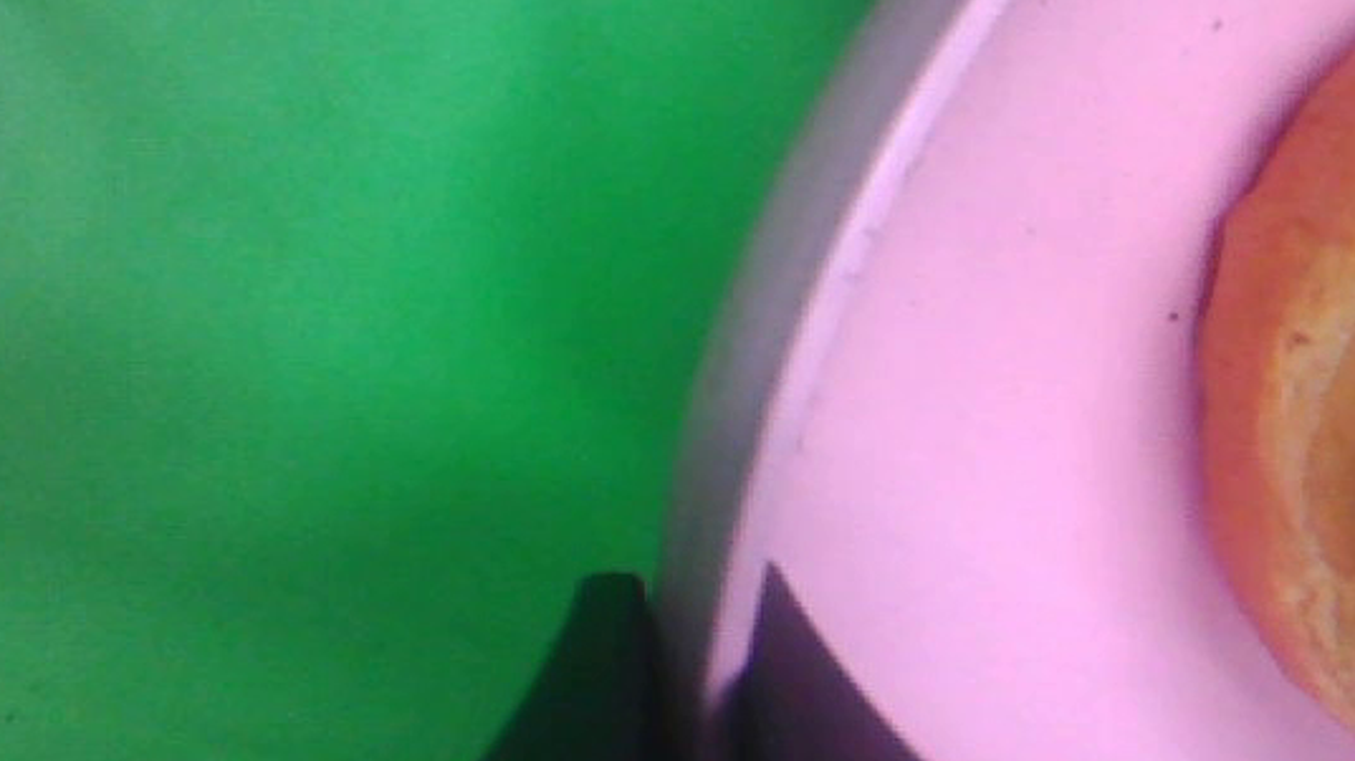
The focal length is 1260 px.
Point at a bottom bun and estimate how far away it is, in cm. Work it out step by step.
Position in the image: (1333, 453)
Opposite edges: (1328, 69), (1328, 709)
Span in pixels = 709 - 69 = 640 px
Real span: about 7.0 cm
Depth = focal length * real span / span in pixels = 1260 * 7.0 / 640 = 13.8 cm
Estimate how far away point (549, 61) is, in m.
0.198
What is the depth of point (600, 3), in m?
0.199
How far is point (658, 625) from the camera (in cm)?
10.4
